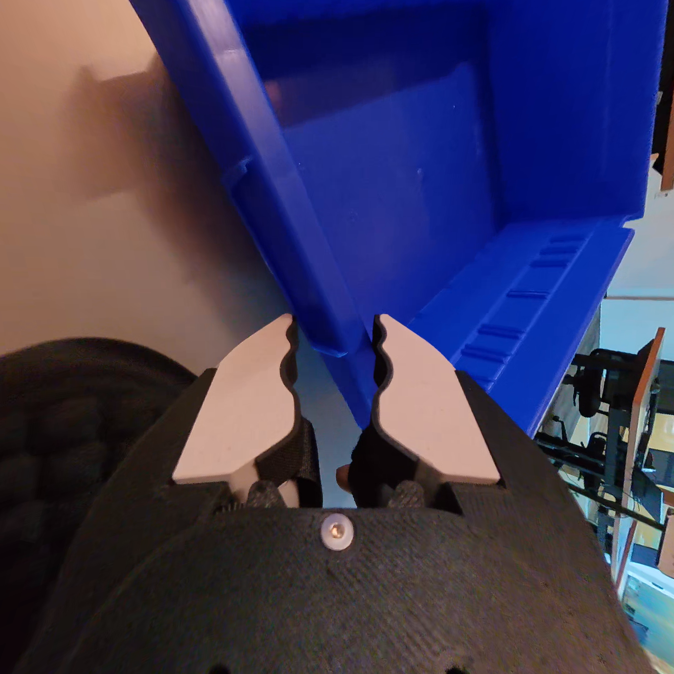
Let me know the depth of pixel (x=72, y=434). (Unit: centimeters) 9.2 centimeters
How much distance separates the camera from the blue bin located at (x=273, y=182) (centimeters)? 8.6 centimeters
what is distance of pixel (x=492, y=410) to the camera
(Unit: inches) 3.1 inches
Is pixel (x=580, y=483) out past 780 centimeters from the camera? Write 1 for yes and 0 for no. 0
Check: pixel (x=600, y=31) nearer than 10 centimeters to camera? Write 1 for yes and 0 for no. 0
